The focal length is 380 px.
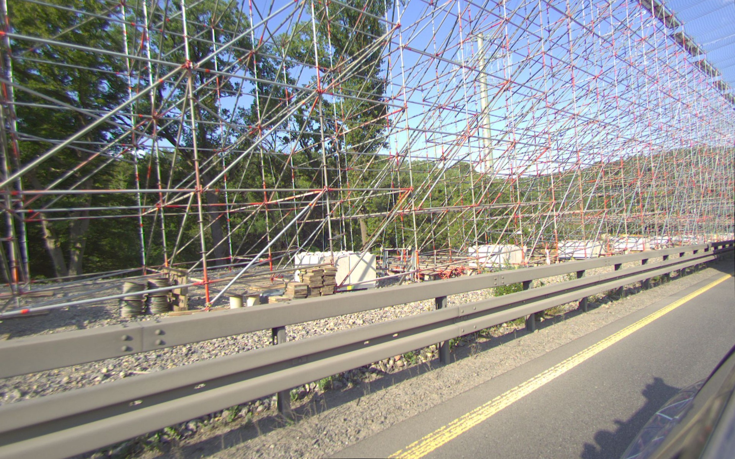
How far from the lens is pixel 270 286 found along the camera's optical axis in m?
10.2

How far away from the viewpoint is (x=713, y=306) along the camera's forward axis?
695cm

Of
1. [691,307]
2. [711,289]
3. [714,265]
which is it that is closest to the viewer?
[691,307]

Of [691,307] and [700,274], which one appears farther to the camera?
[700,274]

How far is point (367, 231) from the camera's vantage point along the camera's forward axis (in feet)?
99.7

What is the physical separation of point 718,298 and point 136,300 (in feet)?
40.8

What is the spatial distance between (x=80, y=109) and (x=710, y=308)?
11548 millimetres

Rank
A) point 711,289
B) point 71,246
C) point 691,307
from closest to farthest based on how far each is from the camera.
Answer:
point 691,307 < point 711,289 < point 71,246

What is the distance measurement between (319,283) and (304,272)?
0.39 metres

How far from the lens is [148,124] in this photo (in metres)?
9.35

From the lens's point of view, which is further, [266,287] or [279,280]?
[279,280]

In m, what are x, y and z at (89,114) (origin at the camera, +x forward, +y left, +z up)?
(6.71, 4.83, 1.88)

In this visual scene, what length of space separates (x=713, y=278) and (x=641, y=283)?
11.7ft

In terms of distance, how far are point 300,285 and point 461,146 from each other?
6.24m

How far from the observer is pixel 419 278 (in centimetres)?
1159

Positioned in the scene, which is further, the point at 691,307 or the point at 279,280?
the point at 279,280

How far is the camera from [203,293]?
9.40 m

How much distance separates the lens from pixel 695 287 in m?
9.17

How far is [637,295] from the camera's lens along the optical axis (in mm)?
8047

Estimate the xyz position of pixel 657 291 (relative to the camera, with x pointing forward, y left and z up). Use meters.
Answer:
(8.65, -6.71, -1.45)

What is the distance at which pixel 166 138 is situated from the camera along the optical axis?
28.3 meters

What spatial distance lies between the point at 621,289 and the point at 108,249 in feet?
96.0

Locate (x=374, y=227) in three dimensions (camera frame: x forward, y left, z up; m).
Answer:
(29.54, -0.93, -0.18)
